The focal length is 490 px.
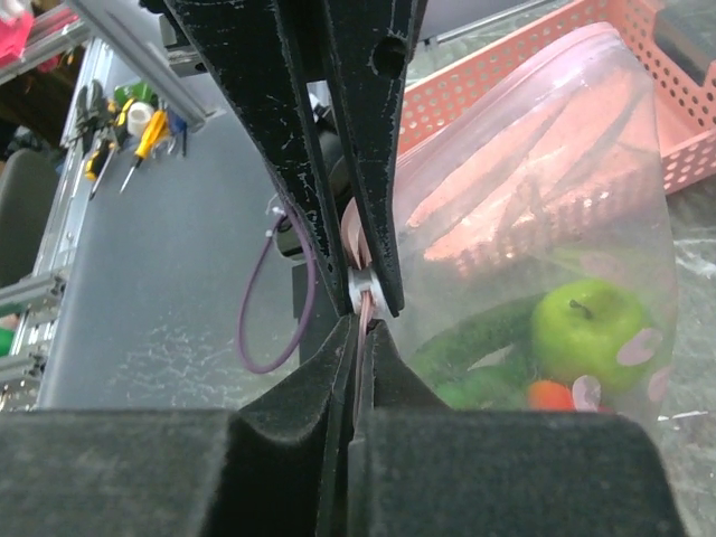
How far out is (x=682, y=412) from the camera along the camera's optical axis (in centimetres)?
35.8

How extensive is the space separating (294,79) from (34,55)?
4.367ft

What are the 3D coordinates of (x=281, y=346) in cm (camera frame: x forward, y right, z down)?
(53.0, -8.2, 8.4)

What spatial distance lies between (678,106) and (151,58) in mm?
655

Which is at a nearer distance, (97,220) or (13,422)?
(13,422)

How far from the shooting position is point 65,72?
1230 millimetres

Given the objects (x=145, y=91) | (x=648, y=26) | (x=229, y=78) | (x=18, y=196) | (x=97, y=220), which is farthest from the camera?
(x=18, y=196)

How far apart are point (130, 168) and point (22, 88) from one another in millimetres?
743

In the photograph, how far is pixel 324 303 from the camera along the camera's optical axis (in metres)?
0.528

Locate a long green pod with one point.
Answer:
(470, 337)

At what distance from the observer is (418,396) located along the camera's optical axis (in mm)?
84

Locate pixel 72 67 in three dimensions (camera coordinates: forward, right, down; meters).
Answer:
(1.215, -0.700, -0.493)

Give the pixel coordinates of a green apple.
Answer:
[585, 319]

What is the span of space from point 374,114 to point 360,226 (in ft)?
0.116

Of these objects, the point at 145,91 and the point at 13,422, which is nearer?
the point at 13,422

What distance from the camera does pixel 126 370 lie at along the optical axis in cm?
60.3

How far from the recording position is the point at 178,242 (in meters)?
0.669

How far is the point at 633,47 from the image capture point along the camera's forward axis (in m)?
0.482

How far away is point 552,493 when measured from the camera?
1.15 inches
